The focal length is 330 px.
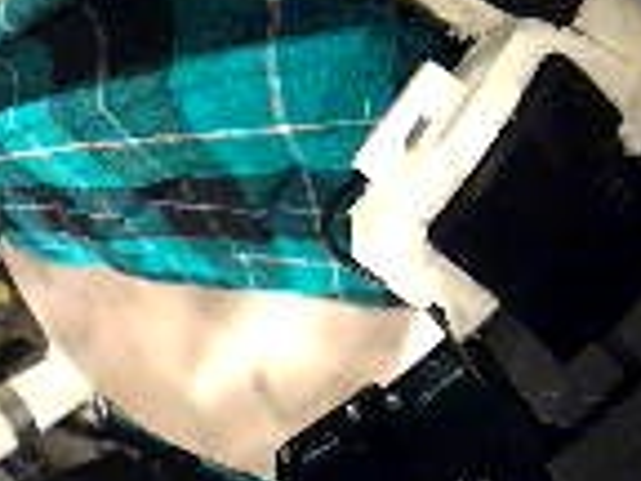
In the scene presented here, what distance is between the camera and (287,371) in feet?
0.93

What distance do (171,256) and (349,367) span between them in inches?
6.70

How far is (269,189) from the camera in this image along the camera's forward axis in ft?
0.73

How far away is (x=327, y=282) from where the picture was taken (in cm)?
24.1

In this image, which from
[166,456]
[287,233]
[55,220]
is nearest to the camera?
[287,233]

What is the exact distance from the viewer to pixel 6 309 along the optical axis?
1099 millimetres

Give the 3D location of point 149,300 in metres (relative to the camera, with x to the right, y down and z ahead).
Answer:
(-0.162, 0.064, 0.302)

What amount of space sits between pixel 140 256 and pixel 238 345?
0.12 meters

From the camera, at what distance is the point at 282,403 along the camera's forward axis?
0.968 ft

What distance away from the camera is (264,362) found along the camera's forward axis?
286 mm

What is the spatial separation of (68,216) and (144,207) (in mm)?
107

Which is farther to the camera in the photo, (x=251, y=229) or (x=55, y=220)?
(x=55, y=220)

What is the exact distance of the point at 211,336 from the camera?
29.3 centimetres

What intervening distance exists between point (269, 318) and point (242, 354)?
4.9cm

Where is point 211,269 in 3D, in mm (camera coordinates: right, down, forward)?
(-86, 25, 264)

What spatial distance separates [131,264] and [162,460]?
384 mm

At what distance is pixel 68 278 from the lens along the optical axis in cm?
33.1

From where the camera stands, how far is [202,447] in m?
0.35

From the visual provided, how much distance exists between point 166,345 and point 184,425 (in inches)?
4.35

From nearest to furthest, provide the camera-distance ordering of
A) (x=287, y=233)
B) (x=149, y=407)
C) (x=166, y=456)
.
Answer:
(x=287, y=233), (x=149, y=407), (x=166, y=456)

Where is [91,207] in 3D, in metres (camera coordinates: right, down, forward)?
(-0.210, -0.024, 0.265)

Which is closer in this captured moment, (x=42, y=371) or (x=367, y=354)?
(x=367, y=354)

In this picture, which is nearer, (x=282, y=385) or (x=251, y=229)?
(x=251, y=229)
